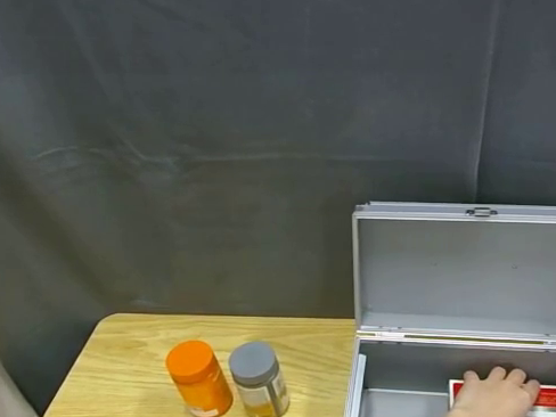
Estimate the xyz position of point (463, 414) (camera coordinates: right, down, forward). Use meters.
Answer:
(0.163, 0.203, 0.464)

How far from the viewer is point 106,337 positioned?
825 millimetres

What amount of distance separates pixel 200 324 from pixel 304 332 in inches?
6.10

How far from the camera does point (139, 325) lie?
834 mm

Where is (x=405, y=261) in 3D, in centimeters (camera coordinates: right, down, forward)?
(13.7, 6.4, 58.5)

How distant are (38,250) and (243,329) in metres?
0.280

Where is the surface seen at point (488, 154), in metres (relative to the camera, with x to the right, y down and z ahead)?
(0.227, -0.065, 0.579)

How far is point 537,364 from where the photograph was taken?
1.882 ft

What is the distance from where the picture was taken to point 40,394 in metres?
0.889

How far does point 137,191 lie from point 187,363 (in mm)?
230

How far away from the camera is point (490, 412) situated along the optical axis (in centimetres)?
46.3

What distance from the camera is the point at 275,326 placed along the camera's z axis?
0.777 metres

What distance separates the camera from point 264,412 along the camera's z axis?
64.0cm

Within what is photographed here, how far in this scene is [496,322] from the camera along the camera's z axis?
0.571 metres

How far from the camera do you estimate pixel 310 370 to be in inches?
27.96

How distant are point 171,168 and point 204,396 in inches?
11.48
